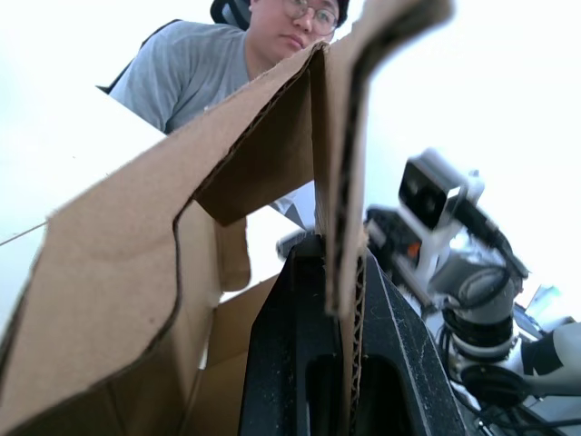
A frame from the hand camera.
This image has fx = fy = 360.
Of the two, the surface at (453, 288) and the grey shirt located at (195, 69), the farther is the grey shirt located at (195, 69).
From the lens, the surface at (44, 376) is about 6 cm away.
As the crow flies, the surface at (529, 391) to the grey shirt located at (195, 69) is 81 cm.
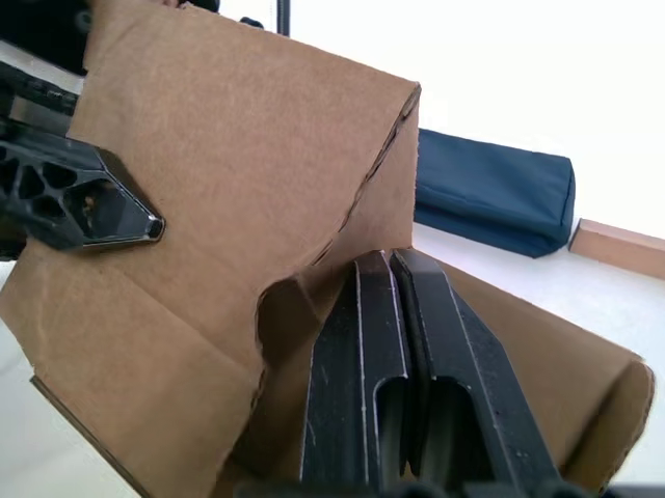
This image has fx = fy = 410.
From the lens, the box located at (207, 206) is about 9 cm away.
As the crow flies, the box located at (207, 206) to the surface at (221, 384) is 4 cm.
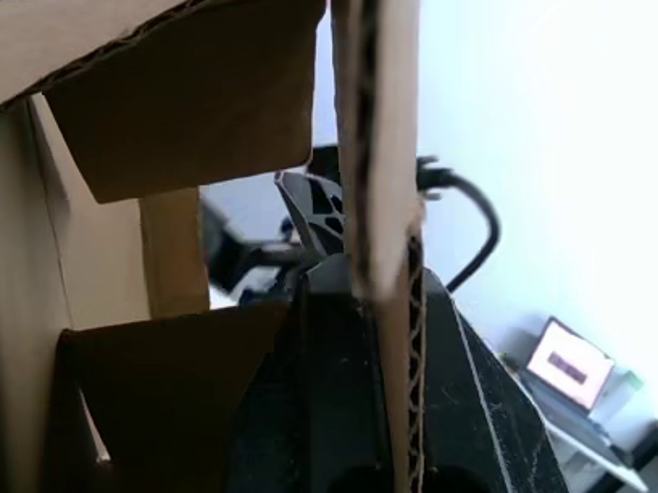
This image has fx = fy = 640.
From the lens, the surface at (333, 395) is about 7 cm away.
As the crow flies, the surface at (333, 395) to the surface at (237, 458) is 1 cm.
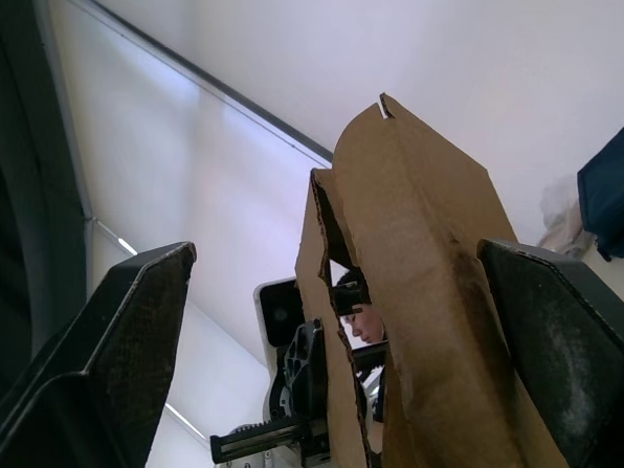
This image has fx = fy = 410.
From the lens, the surface at (588, 207) is about 53 cm away.
As the crow flies, the surface at (588, 207) to the surface at (468, 422) is 57 cm.
